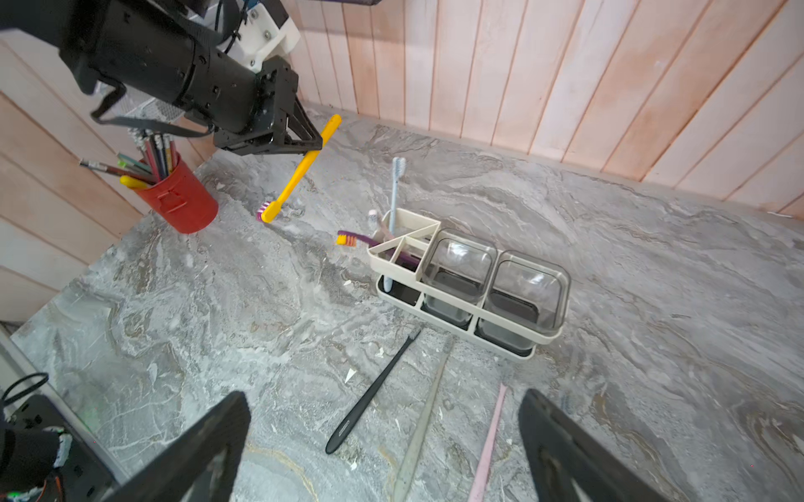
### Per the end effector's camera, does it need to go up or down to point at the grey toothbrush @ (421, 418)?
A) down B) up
A) down

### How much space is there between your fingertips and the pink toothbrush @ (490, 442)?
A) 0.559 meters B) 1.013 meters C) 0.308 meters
C) 0.308 meters

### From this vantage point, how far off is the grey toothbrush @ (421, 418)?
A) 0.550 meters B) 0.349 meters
B) 0.349 meters

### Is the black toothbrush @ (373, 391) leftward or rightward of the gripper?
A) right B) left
B) left

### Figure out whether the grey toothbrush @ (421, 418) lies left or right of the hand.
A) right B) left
A) right

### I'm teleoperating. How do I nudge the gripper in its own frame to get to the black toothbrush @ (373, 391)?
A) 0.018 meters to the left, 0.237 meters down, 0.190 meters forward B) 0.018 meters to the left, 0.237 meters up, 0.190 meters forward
A) 0.018 meters to the left, 0.237 meters down, 0.190 meters forward

